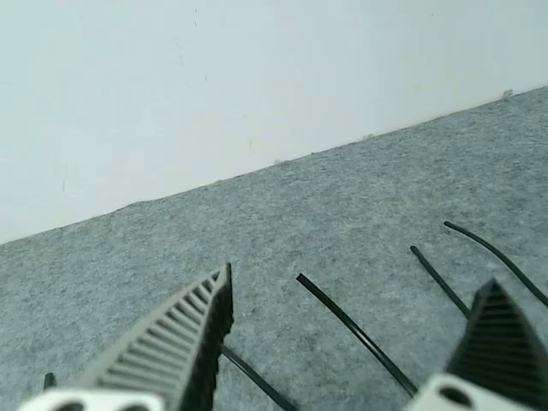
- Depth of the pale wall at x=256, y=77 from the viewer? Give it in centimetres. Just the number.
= 43
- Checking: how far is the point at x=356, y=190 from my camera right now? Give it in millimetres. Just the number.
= 393
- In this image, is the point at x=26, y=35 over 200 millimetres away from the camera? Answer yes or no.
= Yes
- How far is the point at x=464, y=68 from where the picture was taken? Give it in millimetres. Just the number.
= 468
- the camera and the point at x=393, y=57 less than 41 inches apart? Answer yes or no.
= Yes
